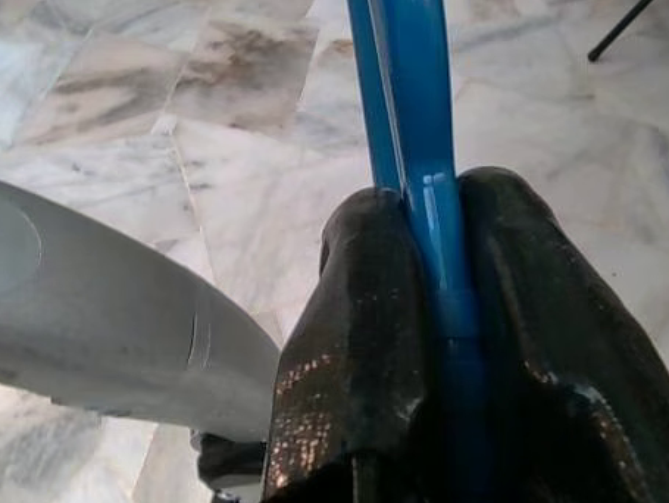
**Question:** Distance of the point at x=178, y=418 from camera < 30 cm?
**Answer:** no

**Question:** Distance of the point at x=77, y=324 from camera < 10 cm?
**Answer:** no

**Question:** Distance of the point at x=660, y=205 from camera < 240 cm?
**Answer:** yes

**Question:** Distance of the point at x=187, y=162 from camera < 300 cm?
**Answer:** yes

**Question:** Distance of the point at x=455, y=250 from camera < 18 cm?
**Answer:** yes

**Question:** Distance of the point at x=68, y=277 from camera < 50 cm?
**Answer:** yes

